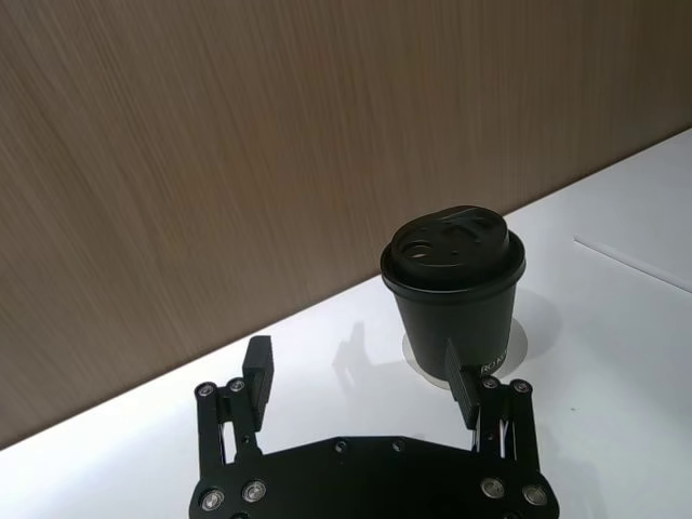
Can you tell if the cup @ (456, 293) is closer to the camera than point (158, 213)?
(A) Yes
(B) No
A
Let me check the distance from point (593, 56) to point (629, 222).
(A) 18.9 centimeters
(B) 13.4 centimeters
A
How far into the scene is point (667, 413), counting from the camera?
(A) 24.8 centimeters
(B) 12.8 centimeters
A
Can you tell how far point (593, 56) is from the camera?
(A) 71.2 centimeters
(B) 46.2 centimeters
B
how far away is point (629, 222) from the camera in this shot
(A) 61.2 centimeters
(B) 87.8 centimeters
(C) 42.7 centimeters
C
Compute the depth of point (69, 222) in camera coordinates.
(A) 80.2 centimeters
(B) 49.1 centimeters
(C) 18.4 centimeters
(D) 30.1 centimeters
D
